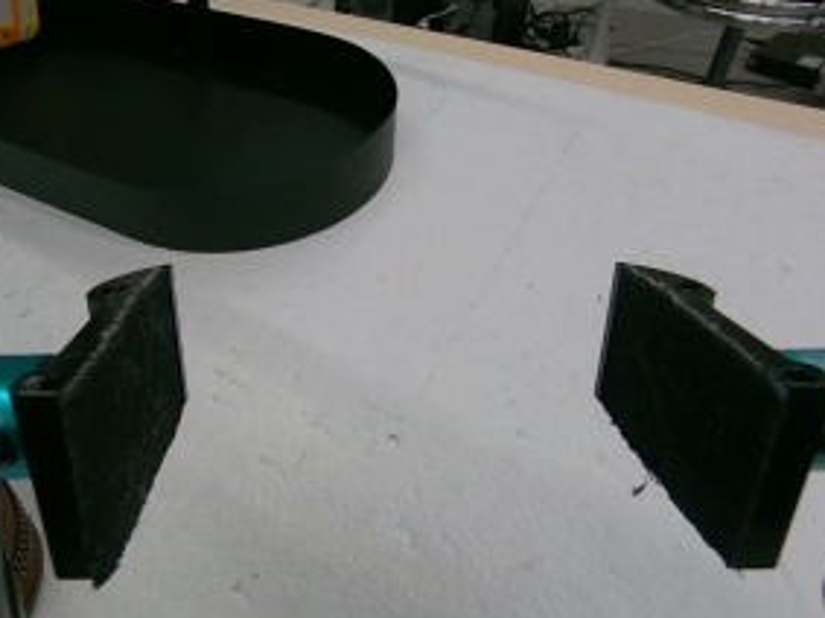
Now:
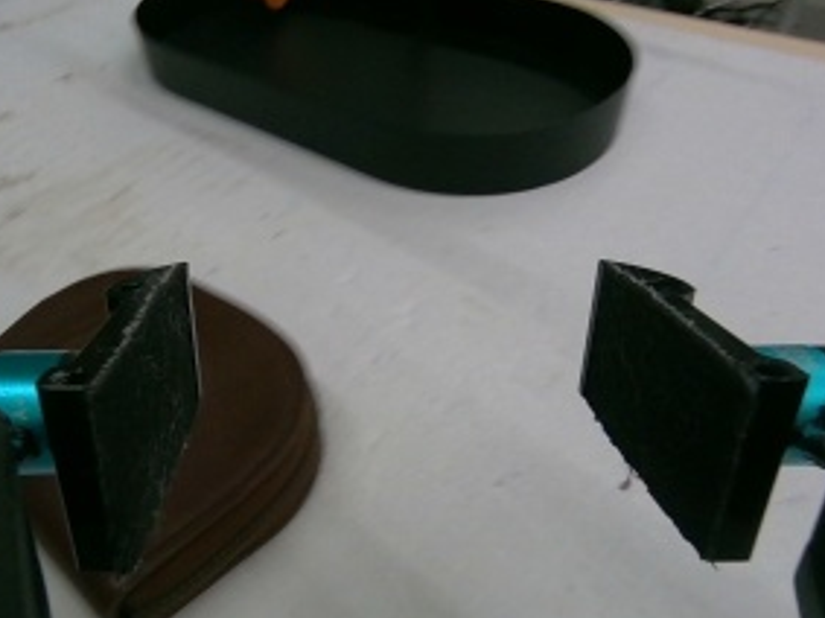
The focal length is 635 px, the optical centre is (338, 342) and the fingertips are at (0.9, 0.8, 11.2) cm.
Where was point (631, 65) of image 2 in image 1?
[395, 96]
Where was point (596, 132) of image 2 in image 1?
[365, 171]
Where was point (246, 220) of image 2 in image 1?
out of view
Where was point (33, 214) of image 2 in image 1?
out of view
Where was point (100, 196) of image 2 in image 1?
out of view
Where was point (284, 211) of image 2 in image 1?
[33, 286]
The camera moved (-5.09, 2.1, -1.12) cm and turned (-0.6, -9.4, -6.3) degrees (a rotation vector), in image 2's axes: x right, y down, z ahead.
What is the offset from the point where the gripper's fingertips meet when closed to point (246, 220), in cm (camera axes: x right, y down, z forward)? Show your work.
In image 1: out of view, so can't triangulate
Estimated depth ≈ 27.0 cm
Right of the camera = (x - centre x) × depth / focal length = (246 - 338) × 27.0 / 635 = -3.9 cm
Down from the camera = (y - centre y) × depth / focal length = (220 - 342) × 27.0 / 635 = -5.2 cm
From the fingertips = (right, down, depth) - fingertips = (-3.9, -5.2, 27.0) - (0.9, 0.8, 11.2) = (-4.8, -6.0, 15.8) cm
Between the fingers? no
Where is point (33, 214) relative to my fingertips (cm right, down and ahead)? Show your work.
In image 1: out of view, so can't triangulate
Estimated depth ≈ 28.6 cm
Right of the camera ≈ -13.9 cm
Down from the camera ≈ -5.8 cm
From the fingertips = (right, down, depth) - fingertips = (-13.9, -5.8, 28.6) - (0.9, 0.8, 11.2) = (-14.8, -6.6, 17.4) cm
Between the fingers? no
